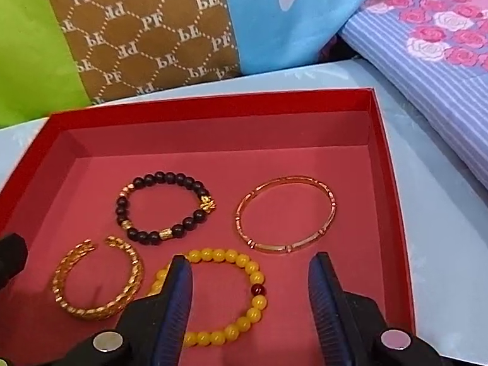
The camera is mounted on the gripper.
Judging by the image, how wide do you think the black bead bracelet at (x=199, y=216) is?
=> Approximately 59 mm.
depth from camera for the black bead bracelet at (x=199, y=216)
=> Approximately 239 mm.
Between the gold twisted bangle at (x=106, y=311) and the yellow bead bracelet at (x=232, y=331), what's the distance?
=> Approximately 75 mm.
